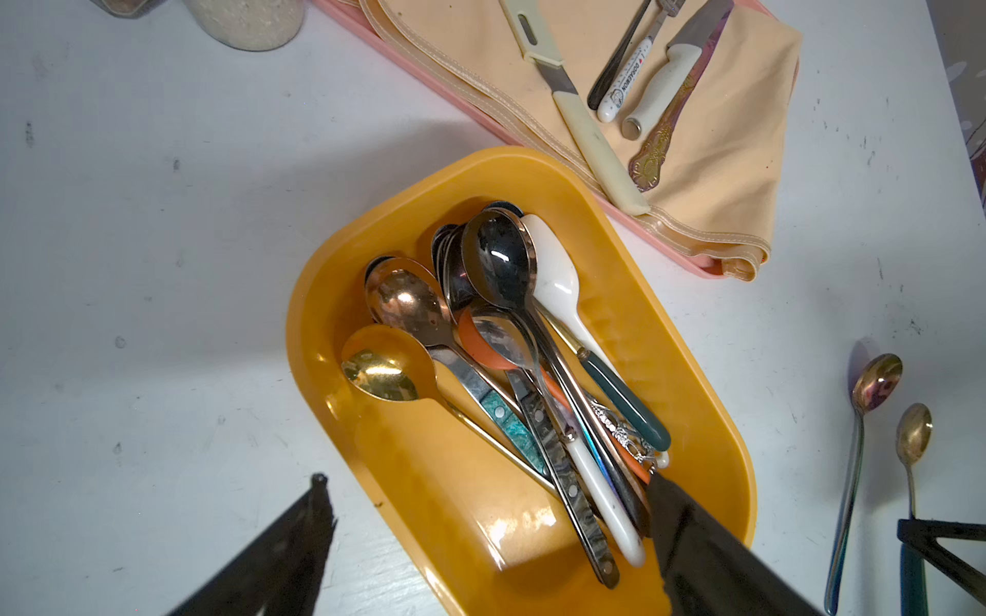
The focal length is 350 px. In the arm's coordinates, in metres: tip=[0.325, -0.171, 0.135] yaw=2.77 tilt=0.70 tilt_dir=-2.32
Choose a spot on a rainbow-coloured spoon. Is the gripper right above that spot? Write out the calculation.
Rainbow-coloured spoon: at (877, 382)
Going straight down, the gripper lands at: (431, 425)
Offset right in the picture: about 0.397 m
Offset up in the picture: about 0.017 m
Picture right, in the arm's axes = (cos(yaw), sin(yaw)) = (cos(2.77), sin(2.77)) = (-0.932, 0.363)
Picture up, in the arm's axes = (-sin(yaw), cos(yaw)) = (-0.363, -0.932)
Move = offset right * picture right + offset up * picture up = 0.397 * (-0.932, 0.363) + 0.017 * (-0.363, -0.932) = (-0.376, 0.128) m
Target = tip + move = (0.325, -0.171) + (-0.376, 0.128) = (-0.051, -0.043) m
Length of the move = sqrt((-0.376)^2 + 0.128^2) = 0.397 m
Lined up (within 0.02 m)? 0.397 >= 0.02, so no
